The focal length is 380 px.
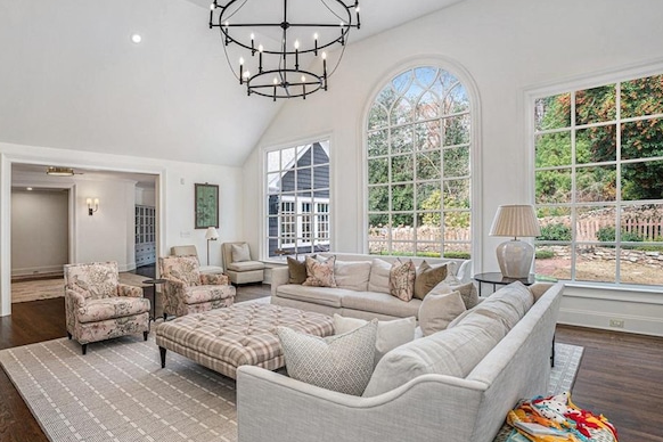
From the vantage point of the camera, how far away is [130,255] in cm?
1007

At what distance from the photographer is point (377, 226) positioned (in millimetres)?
6087

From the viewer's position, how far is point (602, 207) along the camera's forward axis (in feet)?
14.2

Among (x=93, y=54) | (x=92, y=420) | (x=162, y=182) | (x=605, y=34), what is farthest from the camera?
(x=162, y=182)

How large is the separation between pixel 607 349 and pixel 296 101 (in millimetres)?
5959

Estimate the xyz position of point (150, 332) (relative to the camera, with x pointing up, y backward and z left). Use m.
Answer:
(-1.30, -4.43, 2.11)

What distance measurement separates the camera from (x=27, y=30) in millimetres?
4356

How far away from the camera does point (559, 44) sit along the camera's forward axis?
14.5ft

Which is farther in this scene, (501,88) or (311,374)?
(501,88)

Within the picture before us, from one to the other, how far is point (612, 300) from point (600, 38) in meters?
2.89

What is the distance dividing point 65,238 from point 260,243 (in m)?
5.82

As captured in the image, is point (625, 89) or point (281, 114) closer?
point (625, 89)

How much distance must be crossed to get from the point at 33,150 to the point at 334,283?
483 cm

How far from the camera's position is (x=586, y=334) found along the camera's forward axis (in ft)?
13.4

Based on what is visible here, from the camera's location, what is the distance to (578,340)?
390cm

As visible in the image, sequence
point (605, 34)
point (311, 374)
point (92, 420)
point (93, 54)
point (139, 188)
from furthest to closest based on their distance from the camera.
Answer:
point (139, 188), point (93, 54), point (605, 34), point (92, 420), point (311, 374)

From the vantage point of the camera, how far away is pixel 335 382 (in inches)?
56.1

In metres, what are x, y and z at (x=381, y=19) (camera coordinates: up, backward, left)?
(2.90, -5.49, -0.72)

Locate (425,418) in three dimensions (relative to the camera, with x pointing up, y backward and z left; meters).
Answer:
(-0.56, -1.07, -0.27)

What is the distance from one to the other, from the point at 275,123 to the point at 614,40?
5432 millimetres

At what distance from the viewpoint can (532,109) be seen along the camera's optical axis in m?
4.66

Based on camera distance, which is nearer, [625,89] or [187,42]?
[625,89]

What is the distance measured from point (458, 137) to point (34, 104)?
5745mm
